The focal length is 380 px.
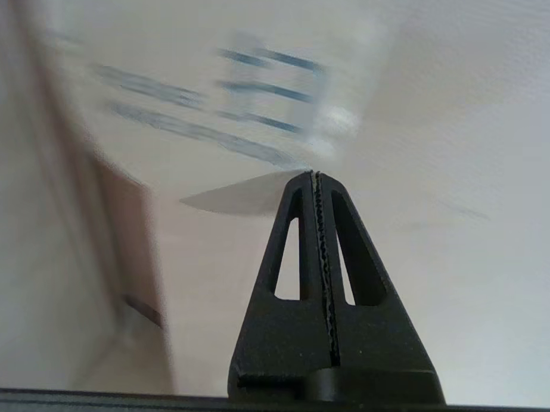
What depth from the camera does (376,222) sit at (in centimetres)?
21.2

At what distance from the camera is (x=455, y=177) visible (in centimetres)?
17.8

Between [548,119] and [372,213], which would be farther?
[372,213]

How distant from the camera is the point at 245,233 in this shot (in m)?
0.257

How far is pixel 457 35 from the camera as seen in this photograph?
141 mm

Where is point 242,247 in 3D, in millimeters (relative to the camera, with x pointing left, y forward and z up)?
(23, 267, -29)

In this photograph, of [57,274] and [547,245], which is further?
[57,274]

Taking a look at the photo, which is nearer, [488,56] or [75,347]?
[488,56]

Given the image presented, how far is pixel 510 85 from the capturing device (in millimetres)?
146

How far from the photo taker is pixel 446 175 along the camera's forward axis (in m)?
0.180

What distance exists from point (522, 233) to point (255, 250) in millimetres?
156

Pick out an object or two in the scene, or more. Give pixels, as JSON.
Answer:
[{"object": "blurred sign", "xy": [227, 91]}]

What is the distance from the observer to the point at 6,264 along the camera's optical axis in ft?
1.952

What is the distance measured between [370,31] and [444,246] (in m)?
0.121

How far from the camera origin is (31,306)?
668 millimetres

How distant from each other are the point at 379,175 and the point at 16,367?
2.554 ft

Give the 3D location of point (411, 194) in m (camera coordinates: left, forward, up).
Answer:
(-0.068, 0.193, 0.006)

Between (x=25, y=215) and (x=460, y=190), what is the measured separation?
0.638 metres
